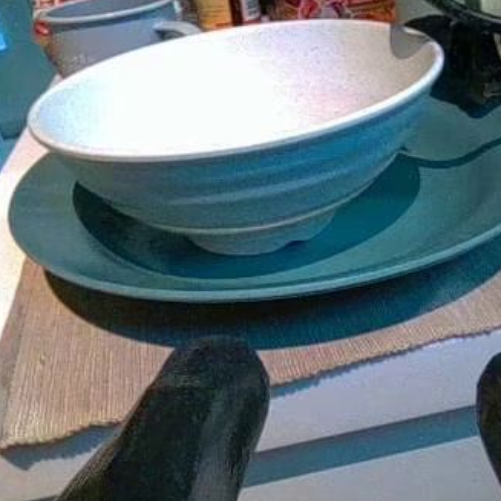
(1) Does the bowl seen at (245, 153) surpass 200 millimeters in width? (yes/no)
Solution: No.
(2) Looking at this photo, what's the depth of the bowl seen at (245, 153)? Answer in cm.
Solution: Close to 17.6 centimeters.
